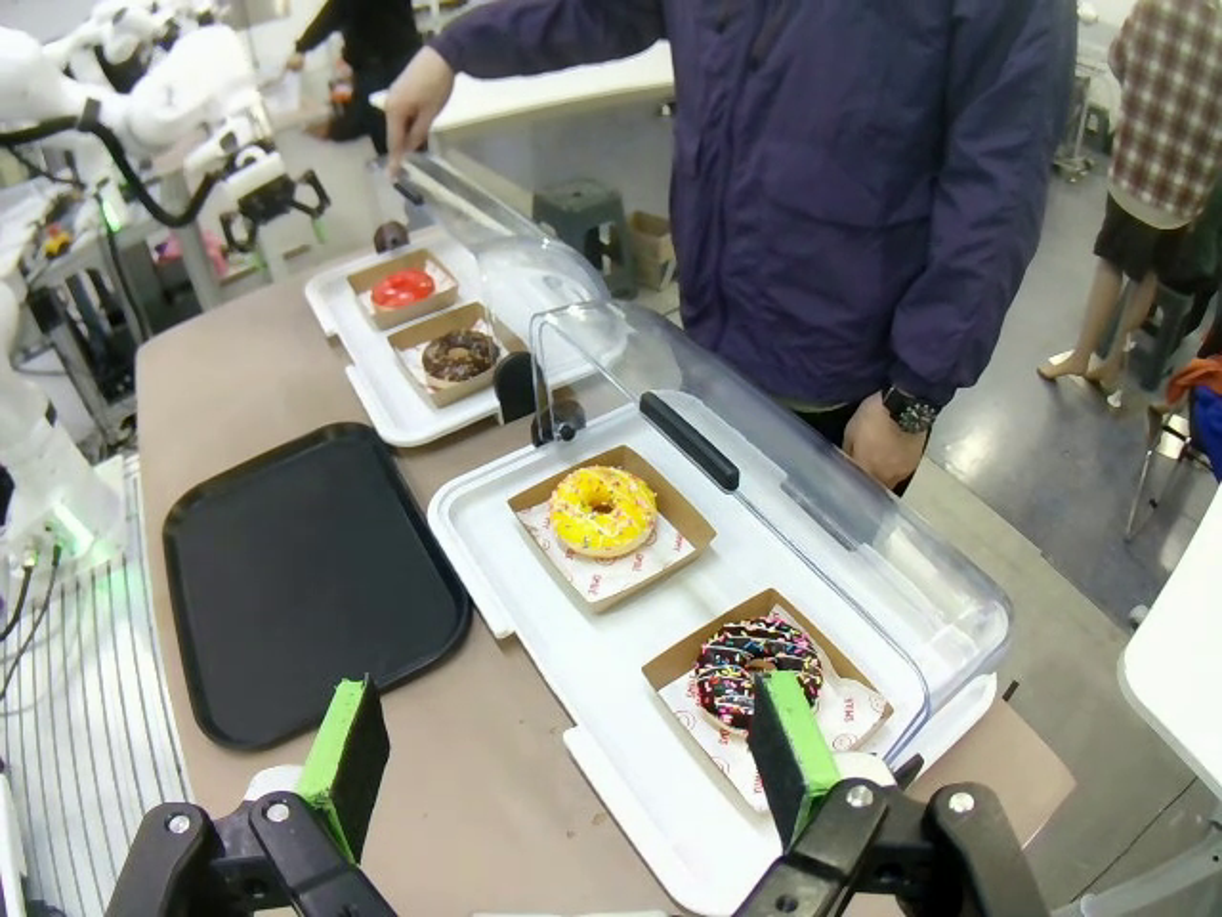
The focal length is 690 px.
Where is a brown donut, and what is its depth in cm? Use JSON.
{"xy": [455, 358], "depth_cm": 77.5}
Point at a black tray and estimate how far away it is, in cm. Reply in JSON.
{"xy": [312, 574], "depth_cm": 60.2}
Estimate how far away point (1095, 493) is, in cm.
169.8
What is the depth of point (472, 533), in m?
0.62
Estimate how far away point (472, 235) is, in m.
0.67
